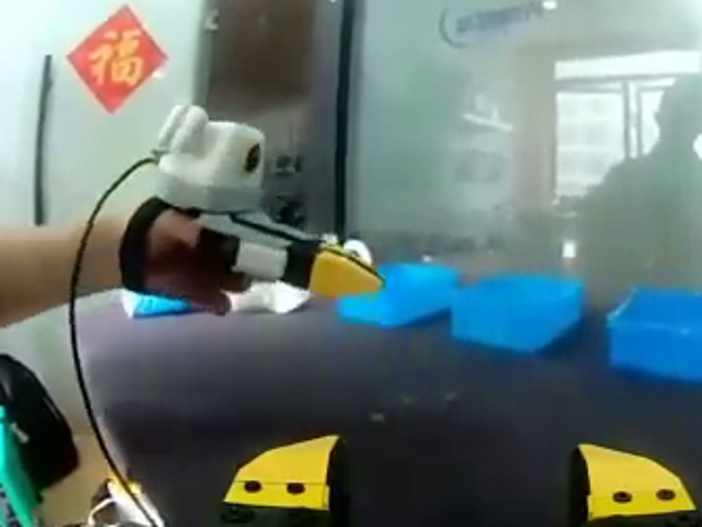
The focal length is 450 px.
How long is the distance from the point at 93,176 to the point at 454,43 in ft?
4.774

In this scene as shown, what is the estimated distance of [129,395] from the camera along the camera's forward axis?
1.206ft

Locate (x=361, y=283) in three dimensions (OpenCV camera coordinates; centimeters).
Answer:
(0.7, 1.3, 28.8)

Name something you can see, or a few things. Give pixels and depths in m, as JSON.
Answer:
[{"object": "worktop", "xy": [382, 410], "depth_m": 0.345}]

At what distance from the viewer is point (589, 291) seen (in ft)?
2.273

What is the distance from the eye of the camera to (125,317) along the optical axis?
0.622 meters

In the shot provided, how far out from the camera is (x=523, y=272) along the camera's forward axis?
787 millimetres

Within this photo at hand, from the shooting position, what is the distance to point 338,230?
3.606ft

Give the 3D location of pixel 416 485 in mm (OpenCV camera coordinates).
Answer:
(32, 132, 240)

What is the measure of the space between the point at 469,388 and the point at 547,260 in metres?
0.467

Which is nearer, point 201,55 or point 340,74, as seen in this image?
point 340,74

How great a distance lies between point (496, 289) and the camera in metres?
0.575

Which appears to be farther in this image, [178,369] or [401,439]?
[178,369]

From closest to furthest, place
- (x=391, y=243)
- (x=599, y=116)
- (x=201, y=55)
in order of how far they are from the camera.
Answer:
(x=599, y=116)
(x=391, y=243)
(x=201, y=55)

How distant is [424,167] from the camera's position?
92.7cm

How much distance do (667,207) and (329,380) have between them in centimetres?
57.2

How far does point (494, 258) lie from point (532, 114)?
285 mm

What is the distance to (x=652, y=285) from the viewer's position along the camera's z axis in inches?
23.94
